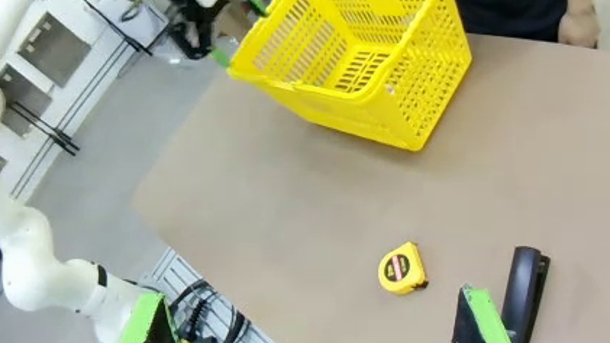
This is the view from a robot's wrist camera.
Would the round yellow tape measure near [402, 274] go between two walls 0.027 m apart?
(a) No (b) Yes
a
